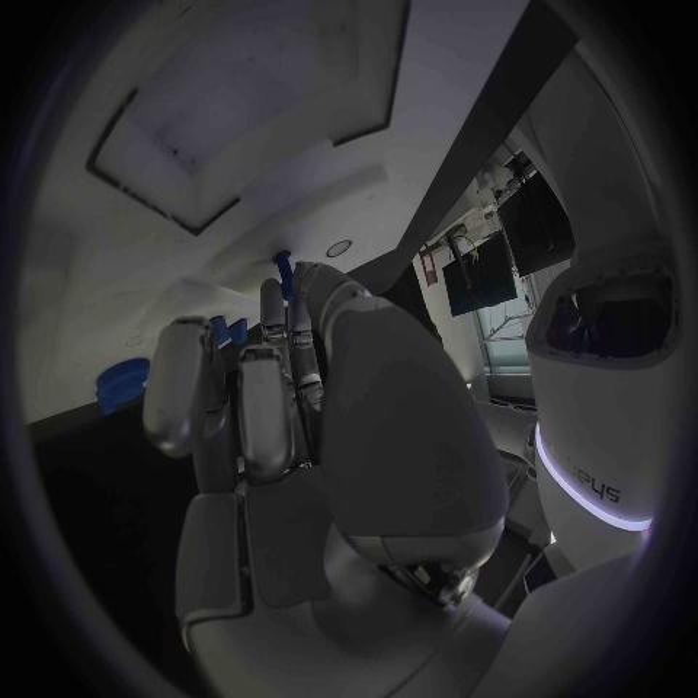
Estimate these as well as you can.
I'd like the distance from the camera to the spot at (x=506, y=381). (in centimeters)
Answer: about 295.7 centimeters
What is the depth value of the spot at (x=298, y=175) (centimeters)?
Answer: about 7.0 centimeters
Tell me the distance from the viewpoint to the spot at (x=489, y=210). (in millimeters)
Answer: about 938 millimeters
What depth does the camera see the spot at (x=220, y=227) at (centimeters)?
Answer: about 7.2 centimeters
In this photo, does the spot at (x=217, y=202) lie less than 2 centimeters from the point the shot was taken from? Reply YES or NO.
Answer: NO
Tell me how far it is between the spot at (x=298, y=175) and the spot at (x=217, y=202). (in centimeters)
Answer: about 4.0 centimeters
